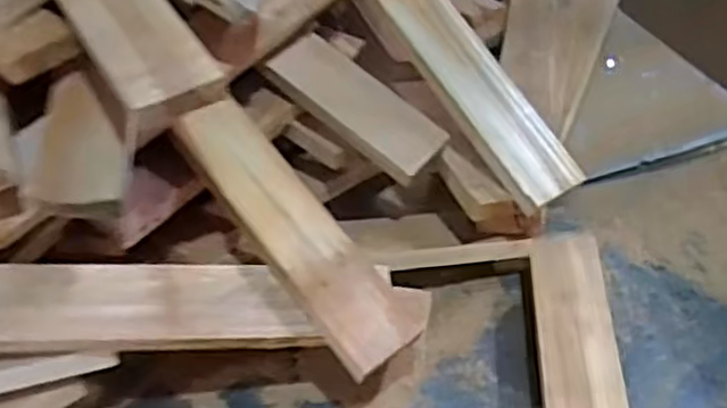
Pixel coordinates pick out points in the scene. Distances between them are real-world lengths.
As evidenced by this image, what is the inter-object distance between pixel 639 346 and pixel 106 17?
0.496m

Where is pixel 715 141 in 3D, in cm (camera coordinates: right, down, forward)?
(39.6, -7.0, 88.5)

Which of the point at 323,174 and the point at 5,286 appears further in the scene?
the point at 323,174

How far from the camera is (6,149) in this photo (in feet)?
1.764

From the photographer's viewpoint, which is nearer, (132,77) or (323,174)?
(132,77)

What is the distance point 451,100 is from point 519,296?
19.0 centimetres

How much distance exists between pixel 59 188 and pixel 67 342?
110 millimetres

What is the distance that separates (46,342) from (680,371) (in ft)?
1.615

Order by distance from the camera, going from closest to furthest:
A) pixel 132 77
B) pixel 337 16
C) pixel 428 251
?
pixel 132 77, pixel 428 251, pixel 337 16

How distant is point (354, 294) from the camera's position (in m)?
0.575

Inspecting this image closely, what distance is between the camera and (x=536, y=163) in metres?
0.648

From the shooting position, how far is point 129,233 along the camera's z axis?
59.1 cm

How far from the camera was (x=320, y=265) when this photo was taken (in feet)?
1.907

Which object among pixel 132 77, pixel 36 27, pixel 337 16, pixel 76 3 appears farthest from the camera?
pixel 337 16

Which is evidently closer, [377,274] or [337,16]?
[377,274]

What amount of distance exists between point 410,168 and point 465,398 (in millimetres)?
191

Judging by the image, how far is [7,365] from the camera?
1.867 ft

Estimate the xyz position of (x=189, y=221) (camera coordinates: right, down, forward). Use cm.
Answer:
(-14.2, 1.4, 64.4)

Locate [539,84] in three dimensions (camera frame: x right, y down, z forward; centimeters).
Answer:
(19.0, -12.9, 84.7)

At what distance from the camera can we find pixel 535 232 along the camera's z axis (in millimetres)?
686

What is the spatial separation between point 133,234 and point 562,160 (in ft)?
1.144

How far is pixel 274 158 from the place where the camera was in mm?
624

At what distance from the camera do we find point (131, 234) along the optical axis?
59.2 centimetres
